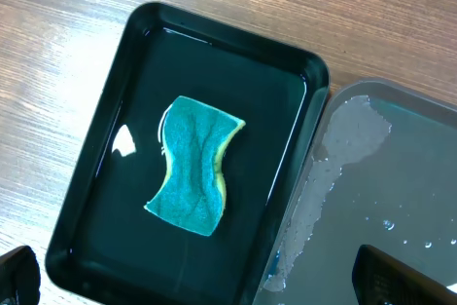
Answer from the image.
[INFO] the black container @ (110, 189) depth along approach from the fingertips (centimeters): 19.5
[INFO] the black container @ (110, 189) side relative to gripper (left/right): left
